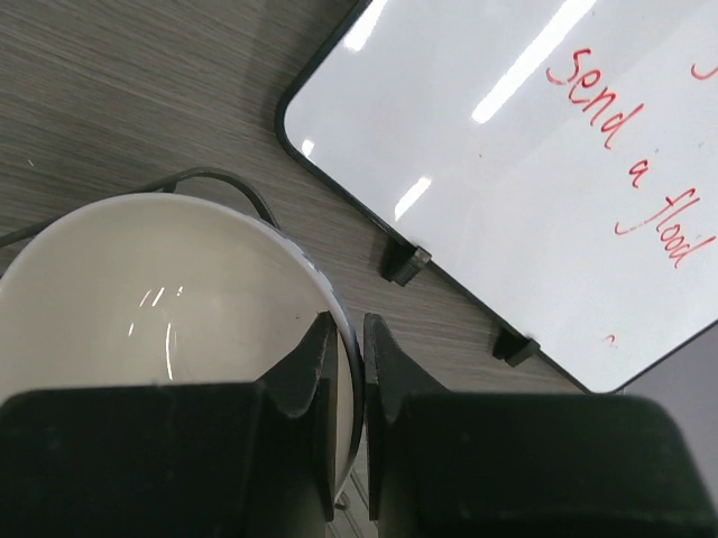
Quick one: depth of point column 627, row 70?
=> 26.5 cm
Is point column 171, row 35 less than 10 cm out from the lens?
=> No
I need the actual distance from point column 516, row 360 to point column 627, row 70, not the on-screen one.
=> 23.1 cm
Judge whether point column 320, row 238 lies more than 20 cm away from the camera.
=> Yes
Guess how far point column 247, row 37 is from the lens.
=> 27.2 cm
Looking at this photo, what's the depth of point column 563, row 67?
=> 25.9 cm
